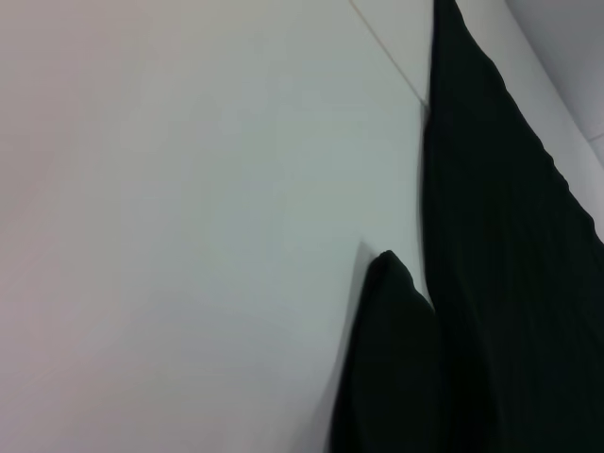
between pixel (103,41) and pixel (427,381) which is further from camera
pixel (427,381)
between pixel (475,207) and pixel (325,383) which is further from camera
pixel (475,207)
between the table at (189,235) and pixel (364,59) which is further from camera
pixel (364,59)
